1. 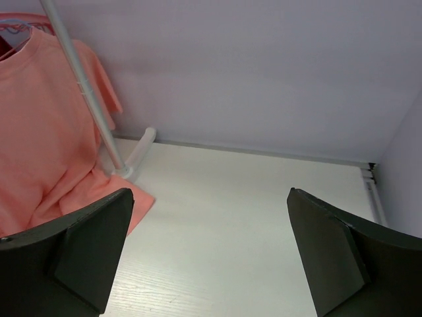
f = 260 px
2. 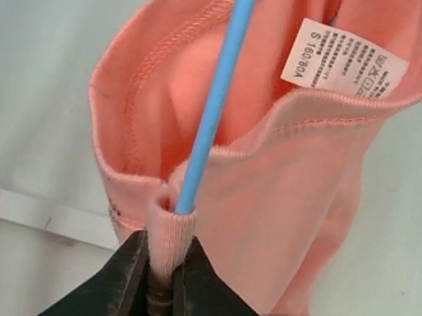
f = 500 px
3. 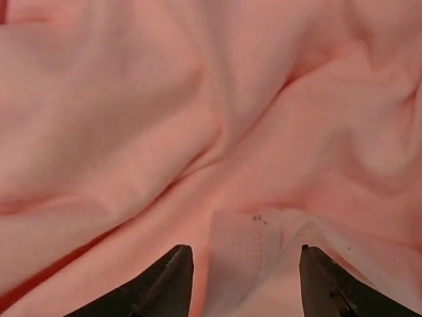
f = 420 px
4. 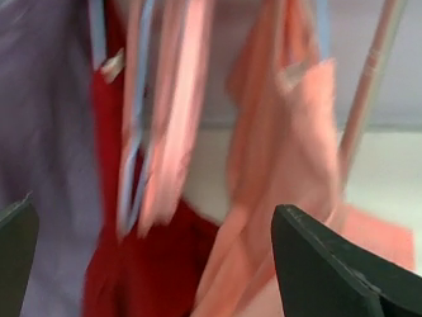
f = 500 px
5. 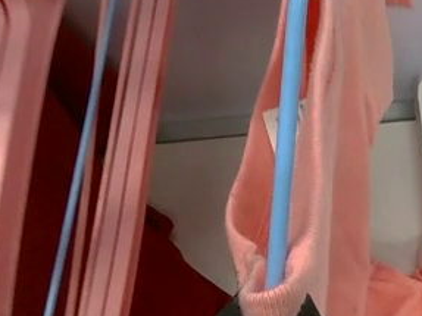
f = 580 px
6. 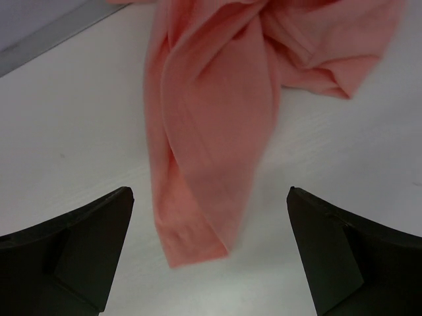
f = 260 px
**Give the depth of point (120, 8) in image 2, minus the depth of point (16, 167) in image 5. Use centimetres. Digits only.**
41.0

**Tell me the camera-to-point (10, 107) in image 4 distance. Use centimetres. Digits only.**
44.4

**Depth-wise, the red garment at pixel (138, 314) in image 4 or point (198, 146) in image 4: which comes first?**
red garment at pixel (138, 314) in image 4

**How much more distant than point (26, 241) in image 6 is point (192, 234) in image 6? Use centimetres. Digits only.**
14.0

